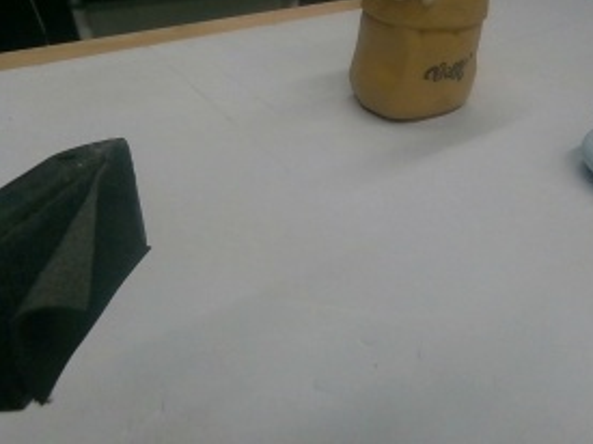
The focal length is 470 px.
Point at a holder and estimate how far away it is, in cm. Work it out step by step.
Pixel: (417, 46)
Edges: (360, 16), (479, 40)
Apparent size = √((479 - 360)² + (40 - 16)²) = 121 px
Physical size ≈ 7.4 cm
Depth = focal length × physical size / apparent size = 470 × 7.4 / 121 = 28.7 cm
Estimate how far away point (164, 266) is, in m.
0.191
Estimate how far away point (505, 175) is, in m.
0.256
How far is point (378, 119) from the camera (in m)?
0.301
